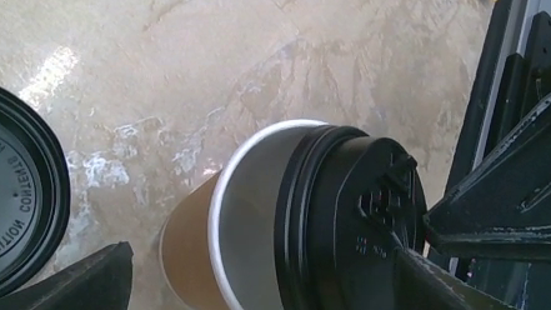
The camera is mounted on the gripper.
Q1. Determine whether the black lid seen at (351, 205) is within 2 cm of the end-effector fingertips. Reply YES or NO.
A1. NO

